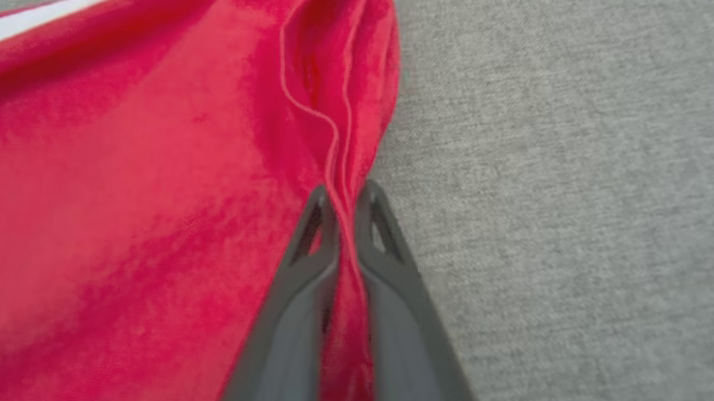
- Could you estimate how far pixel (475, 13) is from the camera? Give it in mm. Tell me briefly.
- The estimated depth of pixel (475, 13) from the camera is 138 millimeters.
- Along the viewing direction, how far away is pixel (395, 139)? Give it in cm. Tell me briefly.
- Relative to the camera, pixel (395, 139) sits at a depth of 12.4 centimeters.
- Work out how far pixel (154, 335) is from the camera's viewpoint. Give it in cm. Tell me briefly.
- Along the camera's viewing axis, pixel (154, 335) is 10.5 centimeters out.
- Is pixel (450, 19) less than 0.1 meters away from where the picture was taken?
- no
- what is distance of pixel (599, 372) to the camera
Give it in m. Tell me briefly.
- The camera sees pixel (599, 372) at a depth of 0.100 meters.
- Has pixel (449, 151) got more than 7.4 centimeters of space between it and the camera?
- yes
